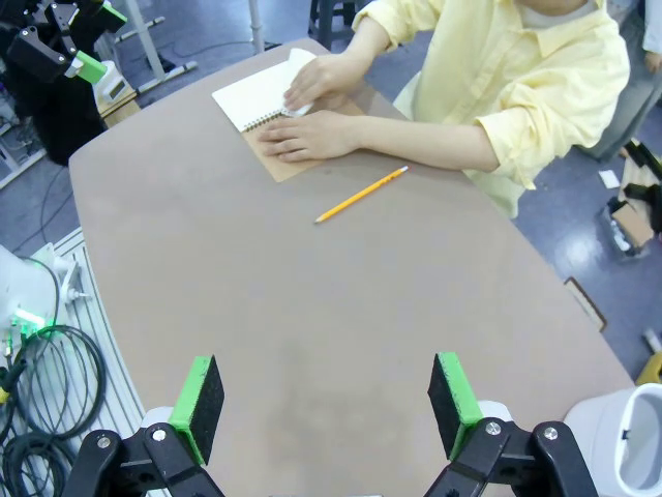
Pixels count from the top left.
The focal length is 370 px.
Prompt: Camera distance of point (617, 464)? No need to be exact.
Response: 0.27 meters

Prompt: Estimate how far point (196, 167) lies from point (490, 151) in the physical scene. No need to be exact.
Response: 0.47 meters

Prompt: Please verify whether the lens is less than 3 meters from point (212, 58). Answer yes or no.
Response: Yes

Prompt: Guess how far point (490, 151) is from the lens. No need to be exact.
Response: 0.51 meters

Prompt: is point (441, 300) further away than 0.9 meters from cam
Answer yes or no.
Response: No

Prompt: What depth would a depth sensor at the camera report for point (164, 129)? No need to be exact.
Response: 0.64 meters

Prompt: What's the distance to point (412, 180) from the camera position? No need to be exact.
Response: 0.57 meters

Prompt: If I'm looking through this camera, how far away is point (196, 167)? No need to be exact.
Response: 0.59 meters

